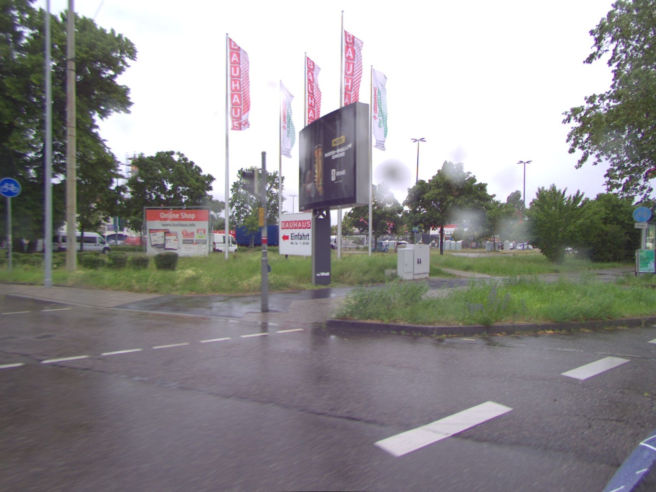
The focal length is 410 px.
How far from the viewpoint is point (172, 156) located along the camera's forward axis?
3398 centimetres

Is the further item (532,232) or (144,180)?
(144,180)

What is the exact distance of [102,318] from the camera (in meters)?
8.05

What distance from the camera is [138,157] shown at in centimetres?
3123

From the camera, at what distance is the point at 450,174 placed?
28.8m

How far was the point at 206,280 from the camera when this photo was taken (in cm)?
1191

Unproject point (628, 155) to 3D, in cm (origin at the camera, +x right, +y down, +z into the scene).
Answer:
(1410, -408, 1912)

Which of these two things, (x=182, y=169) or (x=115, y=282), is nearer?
(x=115, y=282)

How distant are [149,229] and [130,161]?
45.8 ft

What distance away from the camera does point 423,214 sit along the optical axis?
29.4 metres

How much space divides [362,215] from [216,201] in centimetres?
1722

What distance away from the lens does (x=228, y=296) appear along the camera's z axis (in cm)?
1174

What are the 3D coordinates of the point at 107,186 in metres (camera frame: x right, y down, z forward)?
(-19.87, -5.12, 36.51)

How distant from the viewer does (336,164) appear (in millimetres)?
12608

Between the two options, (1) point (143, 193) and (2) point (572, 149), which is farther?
(1) point (143, 193)

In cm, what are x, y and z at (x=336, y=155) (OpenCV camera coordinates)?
(25, -269, 1259)

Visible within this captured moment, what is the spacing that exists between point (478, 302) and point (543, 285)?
4.03 meters

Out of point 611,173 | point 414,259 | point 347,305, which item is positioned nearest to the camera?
point 347,305

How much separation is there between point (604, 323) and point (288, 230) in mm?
14876

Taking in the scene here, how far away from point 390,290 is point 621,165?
1672cm

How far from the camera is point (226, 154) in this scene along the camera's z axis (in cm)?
2127

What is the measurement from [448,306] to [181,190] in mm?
27653

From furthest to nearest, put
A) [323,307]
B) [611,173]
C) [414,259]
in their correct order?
[611,173] → [414,259] → [323,307]
